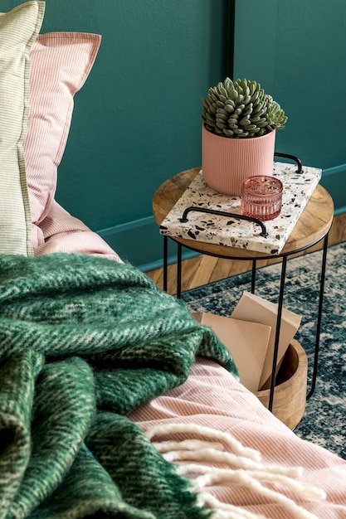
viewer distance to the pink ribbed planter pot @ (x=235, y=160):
2334 mm
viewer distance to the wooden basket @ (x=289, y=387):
2430 mm
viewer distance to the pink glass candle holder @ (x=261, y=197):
2257 mm
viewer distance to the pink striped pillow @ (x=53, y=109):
2264 mm
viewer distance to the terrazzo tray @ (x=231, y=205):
2345 mm
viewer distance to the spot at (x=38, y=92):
2253 mm
